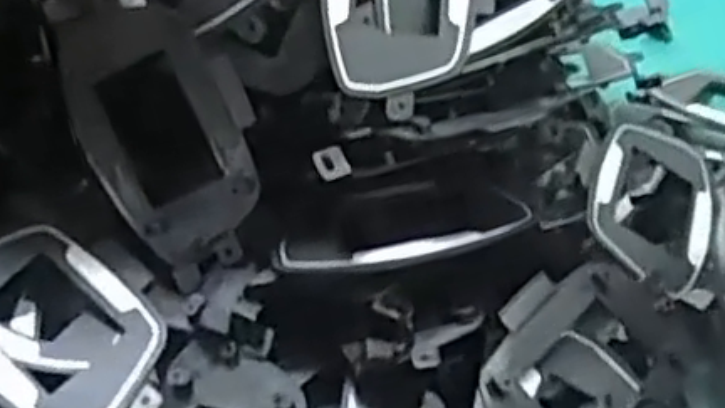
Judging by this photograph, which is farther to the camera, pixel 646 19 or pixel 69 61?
pixel 646 19

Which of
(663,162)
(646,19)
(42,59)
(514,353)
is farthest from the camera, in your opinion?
(646,19)

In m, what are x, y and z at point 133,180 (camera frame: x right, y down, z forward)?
(-0.090, -0.010, 0.413)

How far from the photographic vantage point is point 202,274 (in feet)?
1.334

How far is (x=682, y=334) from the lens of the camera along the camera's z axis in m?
0.400

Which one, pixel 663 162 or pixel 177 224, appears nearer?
pixel 177 224

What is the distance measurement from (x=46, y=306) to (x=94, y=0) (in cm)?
12.1

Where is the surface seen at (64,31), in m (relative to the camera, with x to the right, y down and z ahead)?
(-0.115, -0.067, 0.407)

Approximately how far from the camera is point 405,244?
39.0 centimetres

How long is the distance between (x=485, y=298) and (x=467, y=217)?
33 millimetres

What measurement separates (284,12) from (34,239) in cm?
13.3

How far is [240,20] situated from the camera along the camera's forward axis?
404 mm

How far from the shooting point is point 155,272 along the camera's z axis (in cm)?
40.9

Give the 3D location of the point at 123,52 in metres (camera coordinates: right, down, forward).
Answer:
(-0.092, -0.059, 0.403)

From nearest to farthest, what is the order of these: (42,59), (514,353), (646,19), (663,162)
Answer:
(514,353), (42,59), (663,162), (646,19)

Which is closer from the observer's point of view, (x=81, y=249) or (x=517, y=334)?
(x=517, y=334)

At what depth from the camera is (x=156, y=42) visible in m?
0.399

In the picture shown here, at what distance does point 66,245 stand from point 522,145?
0.652 feet

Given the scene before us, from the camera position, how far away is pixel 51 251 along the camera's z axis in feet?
1.369

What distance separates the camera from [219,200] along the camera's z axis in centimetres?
40.4

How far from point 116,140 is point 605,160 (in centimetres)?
20.9

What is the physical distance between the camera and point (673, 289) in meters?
0.414

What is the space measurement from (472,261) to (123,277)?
0.136 m
